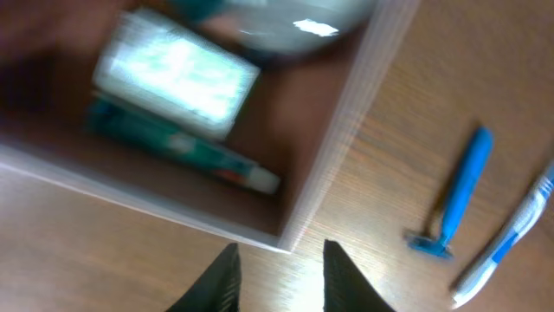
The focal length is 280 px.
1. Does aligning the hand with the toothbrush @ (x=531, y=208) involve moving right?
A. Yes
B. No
A
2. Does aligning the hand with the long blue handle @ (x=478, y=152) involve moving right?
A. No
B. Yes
B
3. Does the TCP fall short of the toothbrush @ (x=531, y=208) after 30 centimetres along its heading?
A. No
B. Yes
A
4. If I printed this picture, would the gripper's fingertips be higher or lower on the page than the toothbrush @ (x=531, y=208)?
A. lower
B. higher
A
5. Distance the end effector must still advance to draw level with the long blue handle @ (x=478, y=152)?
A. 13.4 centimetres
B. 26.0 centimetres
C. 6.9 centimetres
A
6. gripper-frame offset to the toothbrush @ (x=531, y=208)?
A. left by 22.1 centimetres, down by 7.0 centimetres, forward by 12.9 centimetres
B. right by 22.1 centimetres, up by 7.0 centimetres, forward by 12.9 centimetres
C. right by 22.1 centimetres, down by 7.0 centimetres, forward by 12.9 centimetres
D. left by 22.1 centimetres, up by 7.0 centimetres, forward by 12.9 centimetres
C
